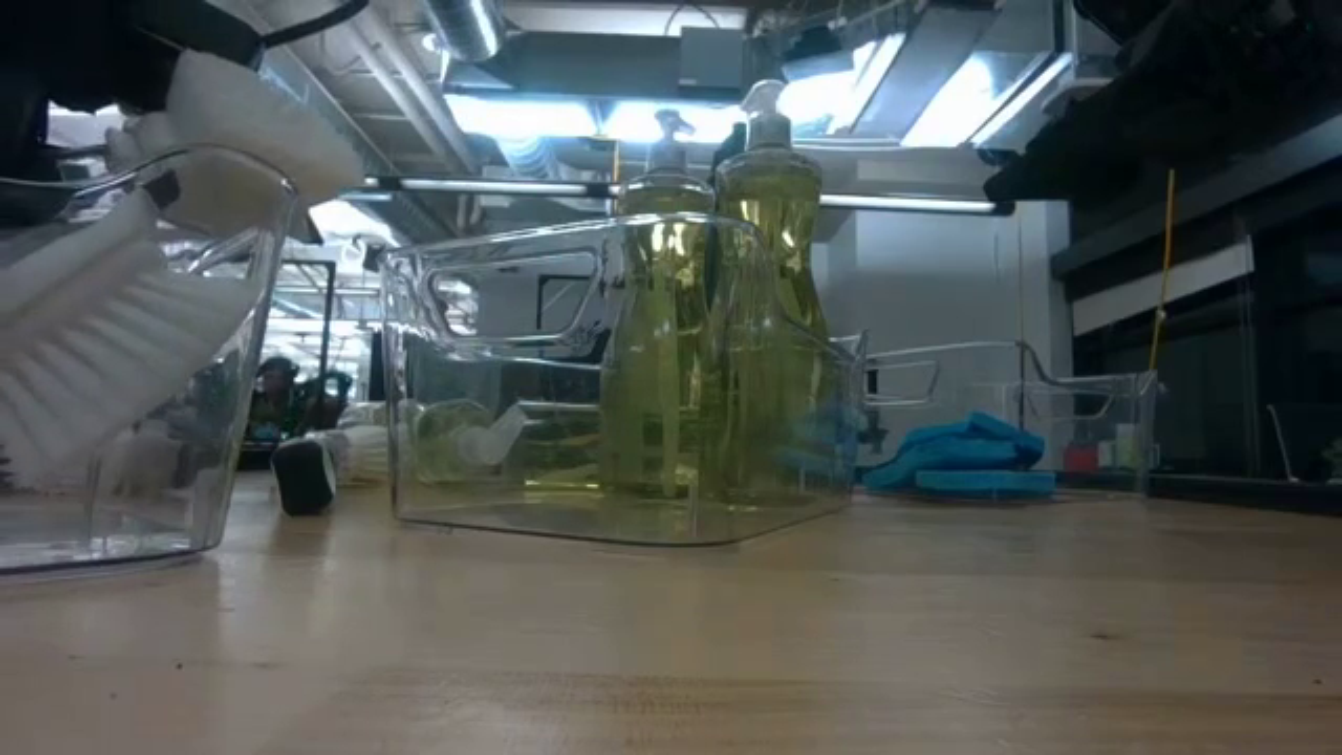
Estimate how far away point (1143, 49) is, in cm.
30.3
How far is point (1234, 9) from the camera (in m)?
0.313
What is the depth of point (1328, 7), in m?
0.248
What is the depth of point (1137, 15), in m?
0.348
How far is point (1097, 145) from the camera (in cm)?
30.7
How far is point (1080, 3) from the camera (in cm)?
36.7
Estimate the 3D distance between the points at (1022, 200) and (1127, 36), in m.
0.097
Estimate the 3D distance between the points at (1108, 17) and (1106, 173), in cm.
8.0
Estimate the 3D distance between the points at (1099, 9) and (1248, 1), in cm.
8.8
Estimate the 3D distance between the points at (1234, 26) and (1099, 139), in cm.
5.9
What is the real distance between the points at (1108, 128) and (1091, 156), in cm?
1.2
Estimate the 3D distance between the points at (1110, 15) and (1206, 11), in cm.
5.4
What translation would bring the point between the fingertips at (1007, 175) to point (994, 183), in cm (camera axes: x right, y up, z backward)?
0.6, 0.3, -2.6
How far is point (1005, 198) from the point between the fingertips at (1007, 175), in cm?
2.8
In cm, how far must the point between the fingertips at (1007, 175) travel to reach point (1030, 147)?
3.0
